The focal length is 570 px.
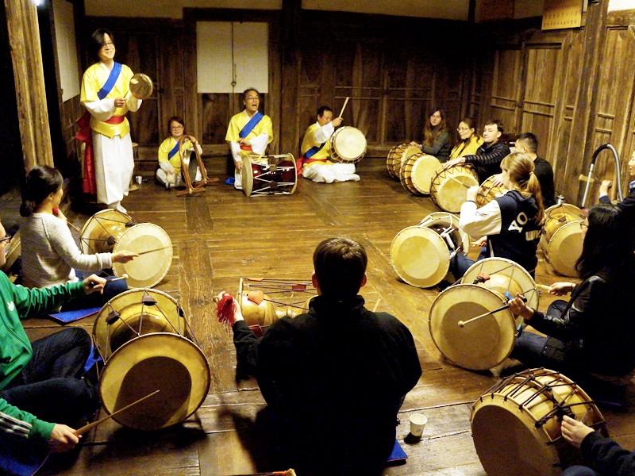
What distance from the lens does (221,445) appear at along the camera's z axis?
261 cm

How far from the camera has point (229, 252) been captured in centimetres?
495

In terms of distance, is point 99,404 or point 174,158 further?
point 174,158

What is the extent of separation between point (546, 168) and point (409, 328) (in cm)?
227

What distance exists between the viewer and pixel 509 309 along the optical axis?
2.91m

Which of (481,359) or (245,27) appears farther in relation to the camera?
(245,27)

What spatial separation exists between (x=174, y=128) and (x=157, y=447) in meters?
5.33

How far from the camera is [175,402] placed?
8.51ft

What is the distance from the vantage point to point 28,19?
14.5ft

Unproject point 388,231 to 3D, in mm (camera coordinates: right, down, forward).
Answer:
(708, -67, 5699)

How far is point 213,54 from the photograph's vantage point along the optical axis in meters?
7.75

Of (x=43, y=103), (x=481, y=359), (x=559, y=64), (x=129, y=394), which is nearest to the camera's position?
(x=129, y=394)

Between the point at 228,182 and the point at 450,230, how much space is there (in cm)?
392

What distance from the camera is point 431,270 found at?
4.27 meters

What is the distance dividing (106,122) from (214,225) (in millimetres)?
1457

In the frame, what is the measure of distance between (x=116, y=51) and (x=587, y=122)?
5.75m

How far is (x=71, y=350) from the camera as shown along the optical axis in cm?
275

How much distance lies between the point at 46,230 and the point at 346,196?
434 centimetres

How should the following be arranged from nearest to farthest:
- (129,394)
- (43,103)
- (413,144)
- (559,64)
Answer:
(129,394), (43,103), (559,64), (413,144)

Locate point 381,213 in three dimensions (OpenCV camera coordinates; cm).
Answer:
(70, -27, 630)

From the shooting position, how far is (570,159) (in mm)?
6318

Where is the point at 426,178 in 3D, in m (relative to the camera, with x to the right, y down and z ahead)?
(1.33, -0.73, 6.98)

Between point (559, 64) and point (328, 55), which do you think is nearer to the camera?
point (559, 64)
